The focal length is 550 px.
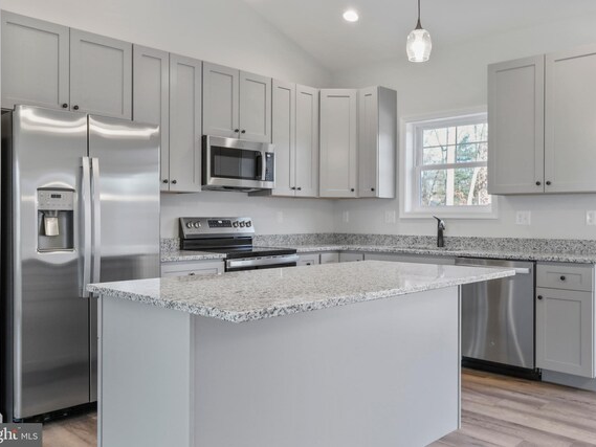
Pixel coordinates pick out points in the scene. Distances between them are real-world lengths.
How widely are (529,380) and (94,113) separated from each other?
340 centimetres

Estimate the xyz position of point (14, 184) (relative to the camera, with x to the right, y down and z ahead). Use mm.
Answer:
(-1473, -201, 2894)

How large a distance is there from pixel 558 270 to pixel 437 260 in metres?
0.87

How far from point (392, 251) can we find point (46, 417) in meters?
2.70

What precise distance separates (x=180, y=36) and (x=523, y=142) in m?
2.74

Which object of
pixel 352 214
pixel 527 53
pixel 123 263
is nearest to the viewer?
pixel 123 263

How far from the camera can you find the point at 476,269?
8.59ft

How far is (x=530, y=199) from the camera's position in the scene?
167 inches

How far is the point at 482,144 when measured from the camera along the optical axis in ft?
15.4

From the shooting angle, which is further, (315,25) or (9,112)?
(315,25)

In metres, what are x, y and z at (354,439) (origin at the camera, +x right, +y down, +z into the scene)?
(0.22, 0.82, 2.10)

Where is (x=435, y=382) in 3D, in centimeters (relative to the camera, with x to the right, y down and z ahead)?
(63, 73, 252)

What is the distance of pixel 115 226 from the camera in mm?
3218

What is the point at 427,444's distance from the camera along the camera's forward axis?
97.8 inches

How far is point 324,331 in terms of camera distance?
1.97m

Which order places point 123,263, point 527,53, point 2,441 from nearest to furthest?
point 2,441 → point 123,263 → point 527,53

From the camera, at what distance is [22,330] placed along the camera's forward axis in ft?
9.54

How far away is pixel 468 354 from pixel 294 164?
211 cm

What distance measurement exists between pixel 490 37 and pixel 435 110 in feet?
2.40

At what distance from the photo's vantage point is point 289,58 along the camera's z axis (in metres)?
5.22

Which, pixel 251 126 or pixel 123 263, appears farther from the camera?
pixel 251 126

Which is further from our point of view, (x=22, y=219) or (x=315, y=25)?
(x=315, y=25)

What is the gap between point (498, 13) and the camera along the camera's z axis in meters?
4.17
